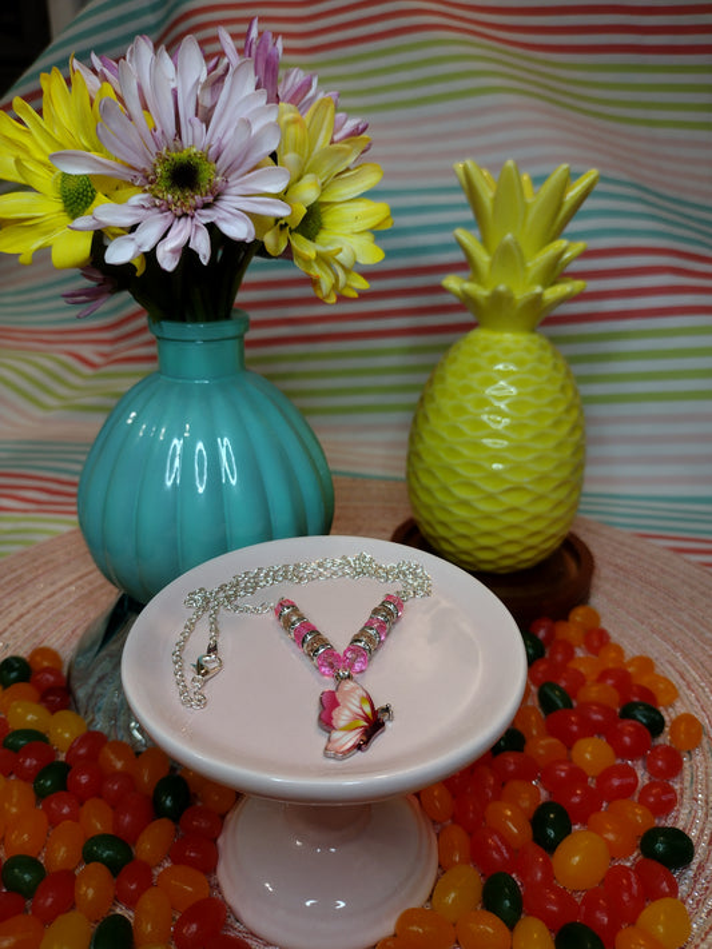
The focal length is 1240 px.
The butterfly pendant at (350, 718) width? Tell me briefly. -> Best guess: 2.3 centimeters.
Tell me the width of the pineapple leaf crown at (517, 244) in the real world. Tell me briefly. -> Roughly 7.0 centimeters.
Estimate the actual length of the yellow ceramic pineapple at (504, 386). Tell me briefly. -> It measures roughly 18.4 centimeters.
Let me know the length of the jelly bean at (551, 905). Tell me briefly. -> 2.1 centimeters end to end.
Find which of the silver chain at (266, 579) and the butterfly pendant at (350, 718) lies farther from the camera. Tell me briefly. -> The silver chain is more distant.
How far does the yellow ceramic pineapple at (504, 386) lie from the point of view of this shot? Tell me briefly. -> 55.6 centimeters or so.
